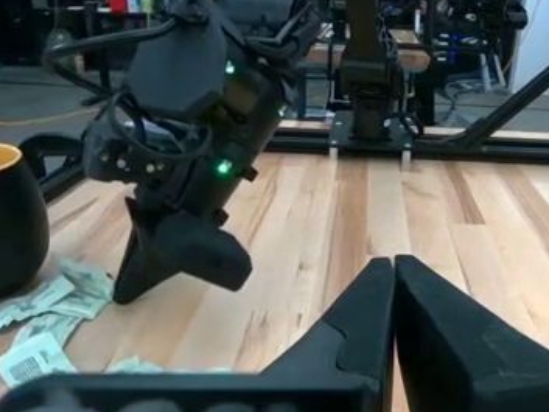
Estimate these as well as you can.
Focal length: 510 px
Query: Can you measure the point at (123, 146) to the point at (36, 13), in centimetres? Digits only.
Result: 482.7
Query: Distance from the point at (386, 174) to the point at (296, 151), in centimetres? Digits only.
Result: 15.6
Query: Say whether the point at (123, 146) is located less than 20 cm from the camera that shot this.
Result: nope
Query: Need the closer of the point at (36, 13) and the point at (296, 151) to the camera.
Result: point at (296, 151)
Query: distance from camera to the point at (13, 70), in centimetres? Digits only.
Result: 503.3
